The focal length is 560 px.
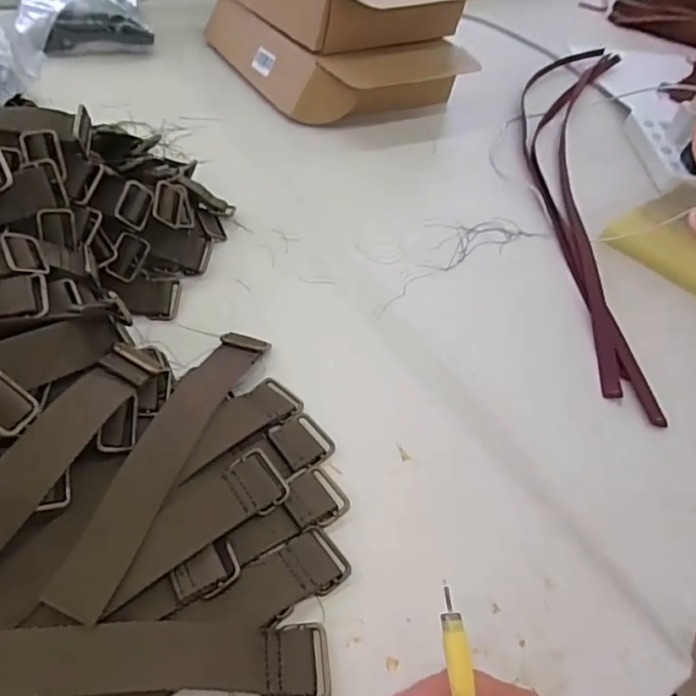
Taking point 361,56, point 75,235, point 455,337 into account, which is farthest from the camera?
point 361,56

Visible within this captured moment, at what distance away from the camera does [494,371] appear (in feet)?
1.691

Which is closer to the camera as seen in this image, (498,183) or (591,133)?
(498,183)

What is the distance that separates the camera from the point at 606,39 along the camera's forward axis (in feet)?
3.617

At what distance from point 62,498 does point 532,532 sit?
32.4 cm

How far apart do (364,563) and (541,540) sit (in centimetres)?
13.0

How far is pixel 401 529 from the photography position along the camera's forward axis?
16.36 inches

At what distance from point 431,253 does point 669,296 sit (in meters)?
0.230

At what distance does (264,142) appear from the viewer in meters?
0.719

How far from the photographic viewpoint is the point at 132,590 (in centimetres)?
33.3

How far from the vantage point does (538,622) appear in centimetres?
38.5

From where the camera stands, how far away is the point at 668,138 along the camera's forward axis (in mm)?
805

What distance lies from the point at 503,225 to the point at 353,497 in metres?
0.400

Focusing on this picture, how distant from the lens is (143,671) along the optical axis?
12.56 inches

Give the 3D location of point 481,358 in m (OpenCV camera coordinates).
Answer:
(0.119, 0.009, 0.527)

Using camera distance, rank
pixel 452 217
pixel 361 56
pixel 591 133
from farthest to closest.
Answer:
pixel 591 133
pixel 361 56
pixel 452 217

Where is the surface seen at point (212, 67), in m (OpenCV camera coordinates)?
(-0.210, -0.433, 0.840)

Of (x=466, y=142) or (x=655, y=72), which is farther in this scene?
(x=655, y=72)

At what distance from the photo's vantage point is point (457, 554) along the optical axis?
0.407 m

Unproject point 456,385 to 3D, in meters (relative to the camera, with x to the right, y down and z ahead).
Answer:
(0.090, 0.031, 0.493)

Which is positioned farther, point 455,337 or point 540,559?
point 455,337

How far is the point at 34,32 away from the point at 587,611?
972 mm

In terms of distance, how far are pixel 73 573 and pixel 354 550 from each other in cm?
18.3
